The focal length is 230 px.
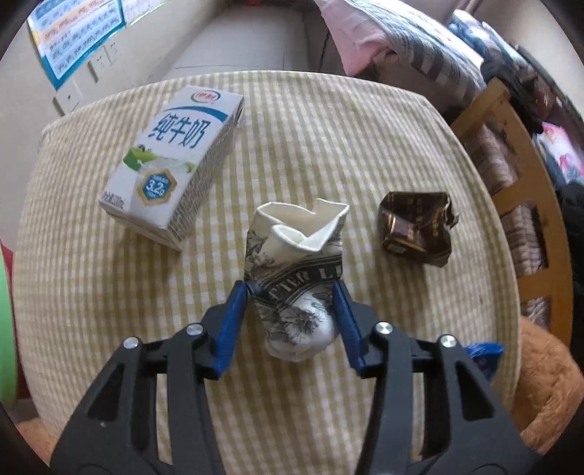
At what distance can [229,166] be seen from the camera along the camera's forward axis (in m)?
0.156

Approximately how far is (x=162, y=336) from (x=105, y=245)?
77 millimetres

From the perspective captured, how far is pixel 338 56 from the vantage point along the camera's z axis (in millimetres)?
452

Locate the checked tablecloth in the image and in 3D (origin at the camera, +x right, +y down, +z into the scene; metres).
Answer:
[328,128], at (0.033, -0.091, 0.185)

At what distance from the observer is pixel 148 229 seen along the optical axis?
0.341 ft

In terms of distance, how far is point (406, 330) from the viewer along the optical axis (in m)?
0.137

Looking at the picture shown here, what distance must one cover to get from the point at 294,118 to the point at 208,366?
7.45 inches

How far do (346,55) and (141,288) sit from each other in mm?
527

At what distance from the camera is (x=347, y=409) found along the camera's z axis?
0.370 ft

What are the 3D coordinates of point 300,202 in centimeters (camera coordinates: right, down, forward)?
(0.6, -1.9, 15.6)

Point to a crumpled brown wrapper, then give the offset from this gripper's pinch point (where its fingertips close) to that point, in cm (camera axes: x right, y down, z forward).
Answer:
[418,228], offset (8.8, -3.6, 0.8)

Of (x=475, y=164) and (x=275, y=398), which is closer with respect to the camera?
(x=275, y=398)

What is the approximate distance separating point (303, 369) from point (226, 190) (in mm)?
129

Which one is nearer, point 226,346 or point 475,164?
point 226,346

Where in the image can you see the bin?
(5, 329)

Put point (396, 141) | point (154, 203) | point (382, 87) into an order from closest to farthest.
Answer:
1. point (154, 203)
2. point (396, 141)
3. point (382, 87)

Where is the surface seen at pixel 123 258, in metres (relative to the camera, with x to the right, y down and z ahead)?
(-0.114, 0.019, 0.121)

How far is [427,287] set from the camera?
0.151m

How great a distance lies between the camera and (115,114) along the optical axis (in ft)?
0.513

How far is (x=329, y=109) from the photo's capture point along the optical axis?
0.638 feet
